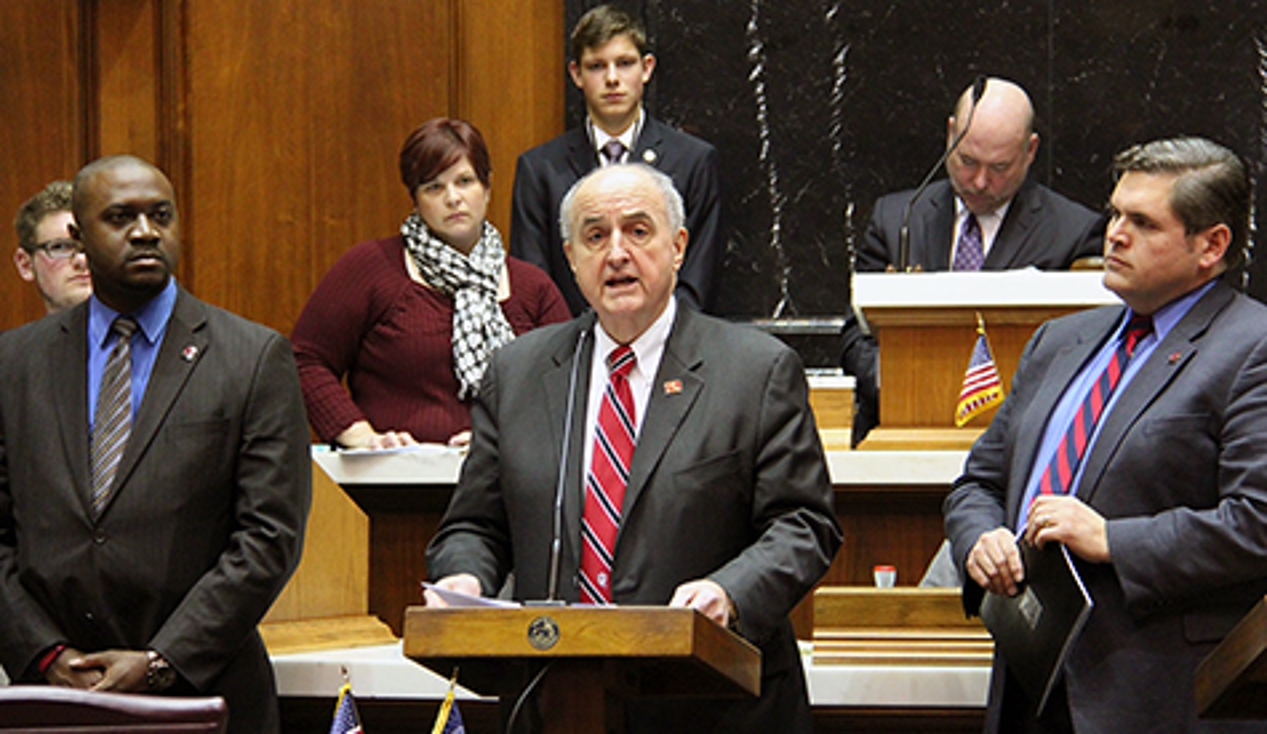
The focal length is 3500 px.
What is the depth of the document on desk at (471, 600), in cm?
466.8
